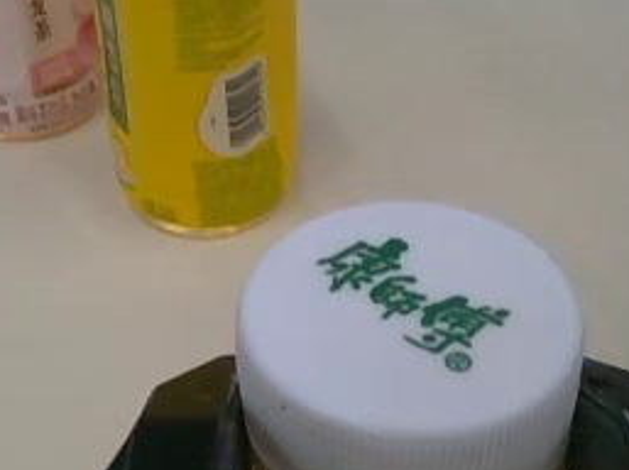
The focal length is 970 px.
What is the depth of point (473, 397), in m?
0.075
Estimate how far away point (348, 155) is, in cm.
36.1
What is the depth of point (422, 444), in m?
0.073
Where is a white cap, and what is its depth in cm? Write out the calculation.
Location: (409, 331)
Opposite edges: (238, 383), (576, 383)
Size in the image = 576 - 238 = 338 px
True size ~ 2.8 cm
Distance from the camera = focal length * true size / size in the image = 970 * 2.8 / 338 = 8.0 cm
